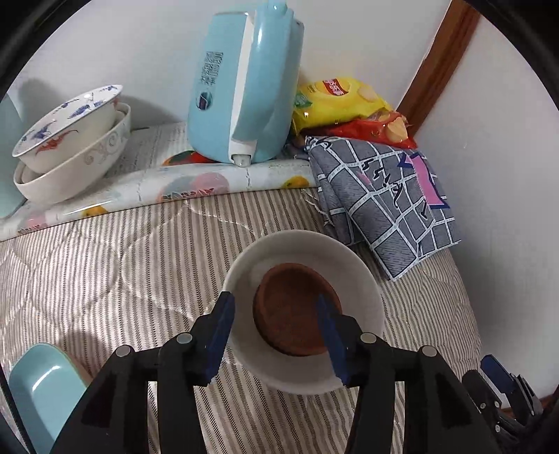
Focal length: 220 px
Operator: which is nearer, the spot at [153, 262] or the spot at [251, 61]
Answer in a sentence.
Robot: The nearer one is the spot at [251, 61].
Operator: Give the depth of the spot at [303, 261] relative to the camera. I need it in cm. Answer in a sentence.
Robot: The depth is 18 centimetres.
Operator: Looking at this photo, what's the depth of the white bowl at pixel [353, 258] (cm)? Answer in a sentence.
Robot: It's 17 centimetres away.
Operator: Depth to the light blue kettle at pixel [245, 84], please. I need it in cm. Answer in a sentence.
Robot: I'd estimate 13 centimetres.
